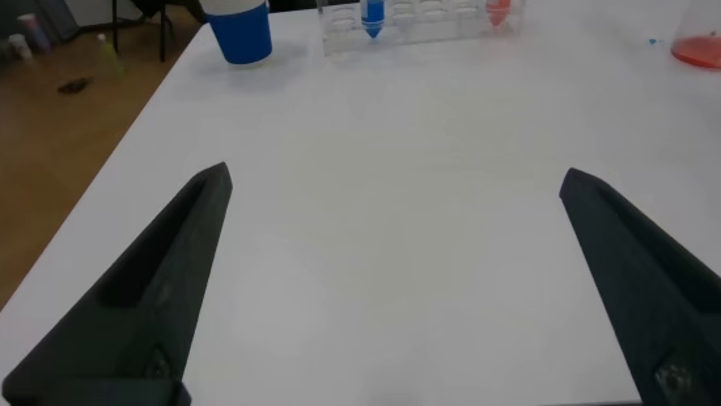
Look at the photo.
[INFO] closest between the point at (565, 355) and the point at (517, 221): the point at (565, 355)
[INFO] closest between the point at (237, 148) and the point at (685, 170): the point at (685, 170)
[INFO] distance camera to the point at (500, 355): 22.7 centimeters
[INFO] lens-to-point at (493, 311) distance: 24.6 centimeters
